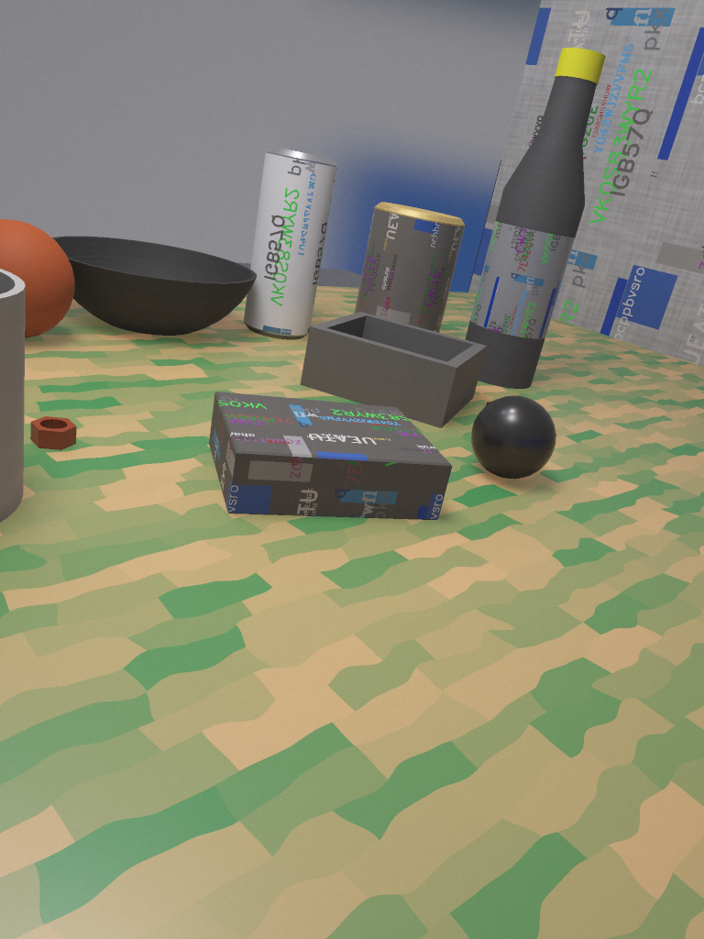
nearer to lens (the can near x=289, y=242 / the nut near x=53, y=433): nut
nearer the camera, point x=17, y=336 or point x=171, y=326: point x=17, y=336
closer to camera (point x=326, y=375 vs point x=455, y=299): point x=326, y=375
